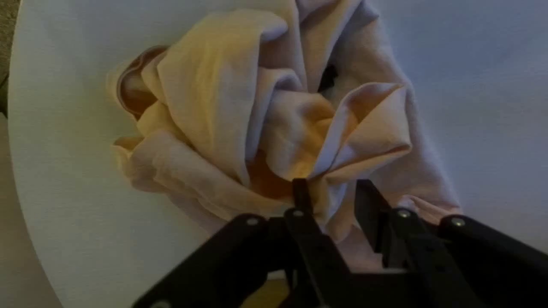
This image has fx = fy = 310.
Operator: Can you estimate how far the pink shirt located at (214, 94) is from point (284, 22)? Roughly is fine.
Robot: ~6cm
Operator: Can you estimate how far point (498, 110) is from the marker located at (328, 79)? Roughly is fine.
Robot: ~11cm
Operator: Can you estimate how far point (471, 22) is from point (303, 120)? Roughly is fine.
Robot: ~11cm
Operator: Can you estimate how far point (345, 66) is from point (115, 122)? Roughly is fine.
Robot: ~24cm
Operator: Between the marker located at (328, 79) and the pink shirt located at (214, 94), which is further from where the shot was taken?
Robot: Looks like the marker.
Operator: Order point (345, 66) and point (115, 122) by distance to the camera: which is closest?
Robot: It looks like point (345, 66) is nearer.
